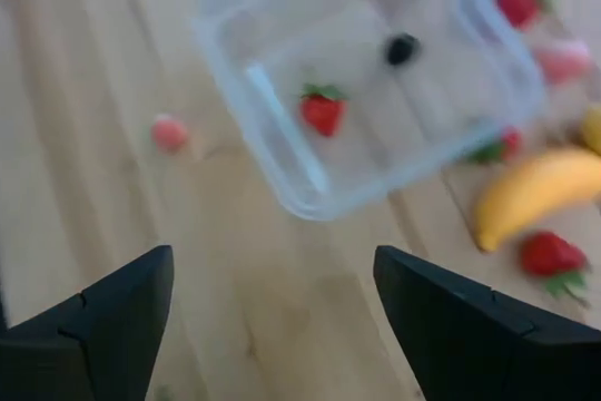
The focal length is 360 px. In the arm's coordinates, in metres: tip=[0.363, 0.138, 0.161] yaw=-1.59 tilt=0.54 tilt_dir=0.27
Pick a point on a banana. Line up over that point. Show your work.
Banana: pixel (559, 178)
Spot straight below the gripper: (302, 261)
Offset right in the image: about 0.168 m
Offset up in the image: about 0.052 m
Image right, in the arm's axes = (cos(yaw), sin(yaw)) = (cos(-1.59), sin(-1.59)) = (-0.019, -1.000)
Image up, in the arm's axes = (-sin(yaw), cos(yaw)) = (1.000, -0.019)
Move = offset right * image right + offset up * image up = 0.168 * (-0.019, -1.000) + 0.052 * (1.000, -0.019) = (0.049, -0.169) m
Goal = tip + move = (0.363, 0.138) + (0.049, -0.169) = (0.412, -0.031) m
Length of the move = sqrt(0.049^2 + (-0.169)^2) = 0.176 m
Lined up before moving (within 0.02 m)? 0.176 >= 0.02, so no
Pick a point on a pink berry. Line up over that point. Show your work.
Pink berry: pixel (168, 128)
Spot straight below the gripper: (302, 261)
Offset right in the image: about -0.100 m
Offset up in the image: about 0.100 m
Image right, in the arm's axes = (cos(yaw), sin(yaw)) = (cos(-1.59), sin(-1.59)) = (-0.019, -1.000)
Image up, in the arm's axes = (-sin(yaw), cos(yaw)) = (1.000, -0.019)
Move = offset right * image right + offset up * image up = -0.100 * (-0.019, -1.000) + 0.100 * (1.000, -0.019) = (0.102, 0.098) m
Goal = tip + move = (0.363, 0.138) + (0.102, 0.098) = (0.465, 0.236) m
Length of the move = sqrt(0.102^2 + 0.098^2) = 0.141 m
Lined up before moving (within 0.02 m)? 0.141 >= 0.02, so no
